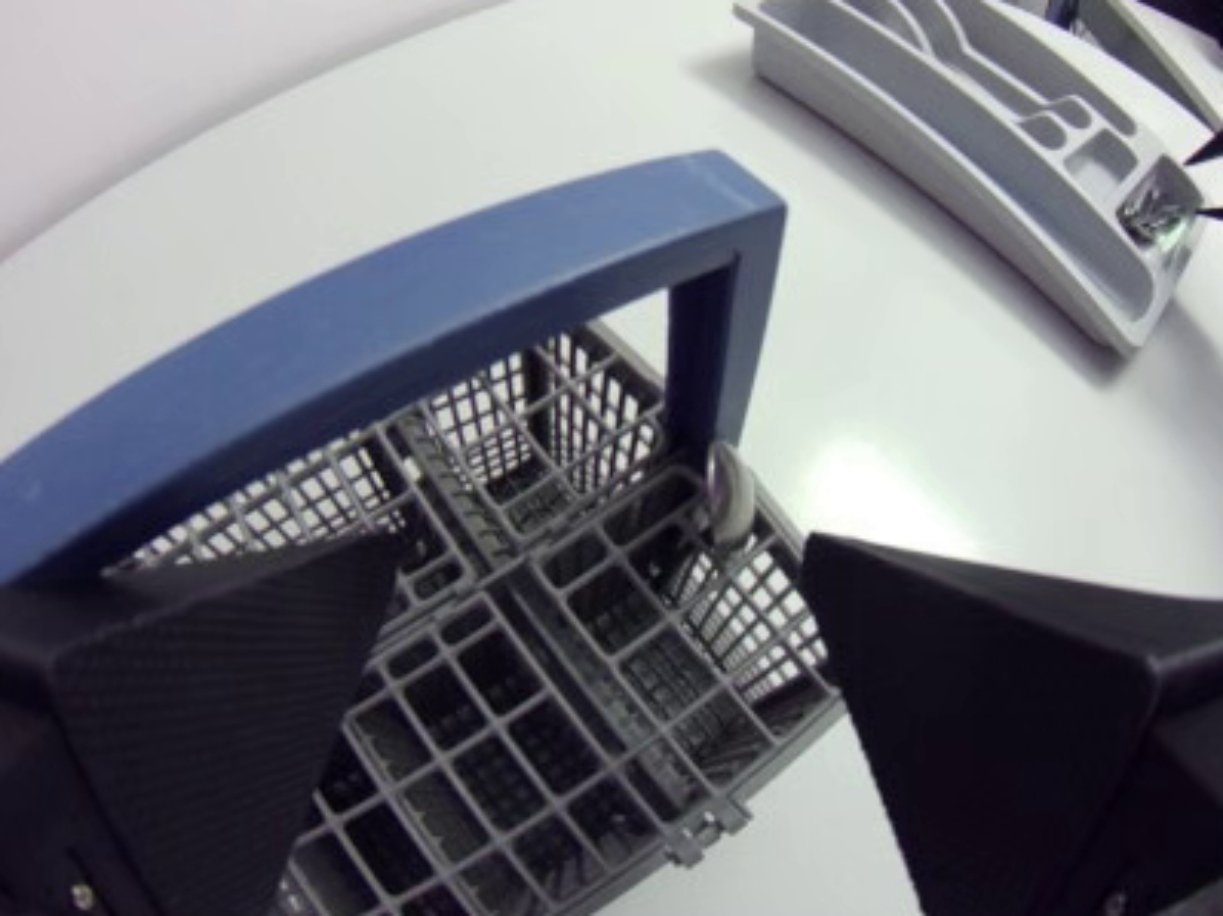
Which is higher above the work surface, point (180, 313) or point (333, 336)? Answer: Point (333, 336).
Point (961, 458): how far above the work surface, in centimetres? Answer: 0 centimetres.
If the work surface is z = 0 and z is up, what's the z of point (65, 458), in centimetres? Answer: 22 centimetres.
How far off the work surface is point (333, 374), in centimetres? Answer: 22 centimetres.
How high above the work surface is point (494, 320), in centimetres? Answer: 21 centimetres.
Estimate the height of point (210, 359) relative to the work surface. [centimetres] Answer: 22 centimetres.
